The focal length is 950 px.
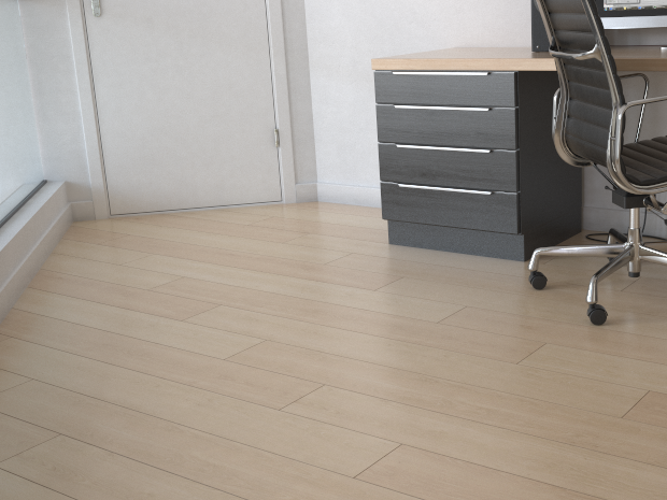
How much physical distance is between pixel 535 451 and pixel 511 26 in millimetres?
2309

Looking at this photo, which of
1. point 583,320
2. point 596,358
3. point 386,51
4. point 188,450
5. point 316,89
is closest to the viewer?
point 188,450

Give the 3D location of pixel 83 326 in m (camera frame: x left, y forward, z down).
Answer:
(0.80, 3.15, 0.25)

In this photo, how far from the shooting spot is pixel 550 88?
3.51 metres

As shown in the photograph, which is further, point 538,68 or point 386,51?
point 386,51

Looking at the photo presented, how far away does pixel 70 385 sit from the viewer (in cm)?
266

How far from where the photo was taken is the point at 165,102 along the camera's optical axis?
4.62m

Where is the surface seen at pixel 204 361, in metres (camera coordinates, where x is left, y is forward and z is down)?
(0.36, 2.76, 0.32)

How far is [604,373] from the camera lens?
2.45 metres

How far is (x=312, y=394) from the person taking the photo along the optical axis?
2.47 m

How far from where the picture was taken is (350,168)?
15.2ft

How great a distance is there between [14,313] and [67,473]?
131cm

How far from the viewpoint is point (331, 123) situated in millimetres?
4643

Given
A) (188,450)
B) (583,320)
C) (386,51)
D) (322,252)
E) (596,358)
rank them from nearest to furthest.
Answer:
(188,450), (596,358), (583,320), (322,252), (386,51)

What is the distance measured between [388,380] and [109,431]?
2.33 feet

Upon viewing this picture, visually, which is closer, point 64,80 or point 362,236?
point 362,236

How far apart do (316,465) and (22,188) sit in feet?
8.38

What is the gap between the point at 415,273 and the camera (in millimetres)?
3455

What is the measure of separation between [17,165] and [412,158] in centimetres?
170

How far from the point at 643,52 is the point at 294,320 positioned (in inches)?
60.1

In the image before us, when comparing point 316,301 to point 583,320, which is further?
point 316,301

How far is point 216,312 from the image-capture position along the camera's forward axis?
319 cm

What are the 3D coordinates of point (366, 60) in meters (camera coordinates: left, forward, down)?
(-0.15, 4.42, -0.88)
